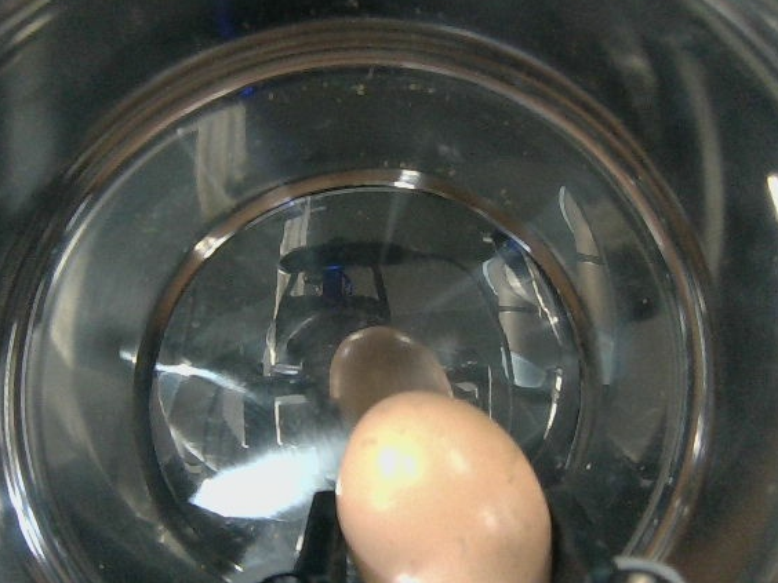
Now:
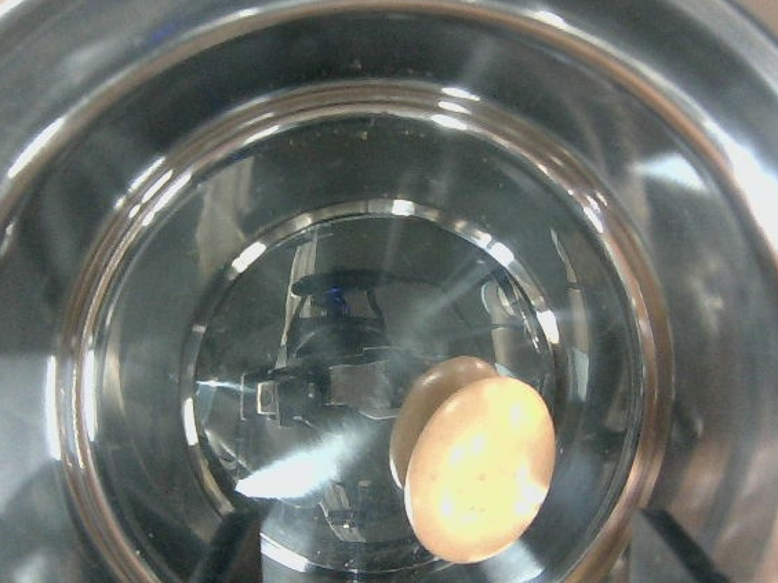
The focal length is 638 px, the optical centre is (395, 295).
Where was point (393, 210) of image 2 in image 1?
[396, 182]
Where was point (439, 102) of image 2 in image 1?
[454, 52]
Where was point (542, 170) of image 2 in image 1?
[573, 134]
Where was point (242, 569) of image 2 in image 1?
on the gripper
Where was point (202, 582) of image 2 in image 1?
on the gripper
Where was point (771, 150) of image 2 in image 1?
out of view
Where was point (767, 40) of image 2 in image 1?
out of view
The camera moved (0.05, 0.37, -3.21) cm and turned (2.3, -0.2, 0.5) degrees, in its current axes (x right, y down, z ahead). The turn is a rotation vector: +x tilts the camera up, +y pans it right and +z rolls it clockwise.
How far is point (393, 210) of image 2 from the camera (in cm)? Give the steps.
Same point in image 1: (396, 182)
Lens distortion: small
Corrected for the turn = (396, 182) rotated by (-2.3, 0.2, -0.5) degrees = (397, 208)
Disparity in x = 397 - 393 = 4 px, too small to triangulate
Depth by eye ≈ 21.7 cm
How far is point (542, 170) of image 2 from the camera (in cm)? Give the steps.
Same point in image 1: (573, 134)
Lens distortion: small
Corrected for the turn = (573, 134) rotated by (-2.3, 0.2, -0.5) degrees = (572, 159)
Disparity in x = 572 - 542 = 30 px
Pixels from centre = 572 - 395 = 177 px
Depth = (focal length · move right - pixels from centre · move ahead) / disparity = (638 · 0.05 - 177 · (-3.21)) / 30 = (31.9 - (-568.17)) / 30 = 600.07 / 30 = 20.0 cm
